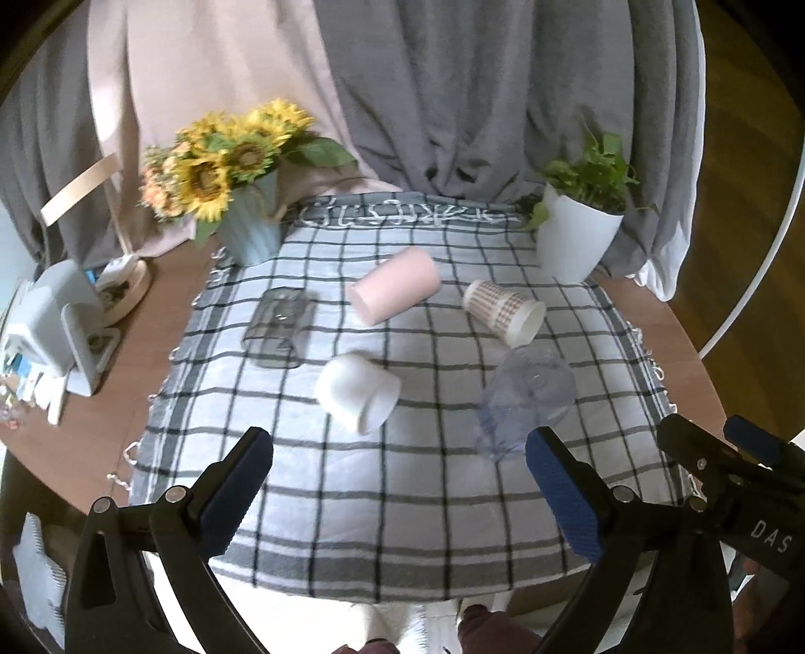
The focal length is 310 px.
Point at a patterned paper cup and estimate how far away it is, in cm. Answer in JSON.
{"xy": [504, 311], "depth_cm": 35.5}
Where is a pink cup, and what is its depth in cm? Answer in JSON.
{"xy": [395, 287], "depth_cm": 38.2}
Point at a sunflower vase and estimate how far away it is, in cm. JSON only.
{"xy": [251, 221], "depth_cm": 42.3}
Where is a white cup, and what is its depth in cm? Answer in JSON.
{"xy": [358, 391], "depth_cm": 27.3}
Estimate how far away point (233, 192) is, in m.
0.359
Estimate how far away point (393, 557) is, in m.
0.232
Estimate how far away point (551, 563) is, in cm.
21.7
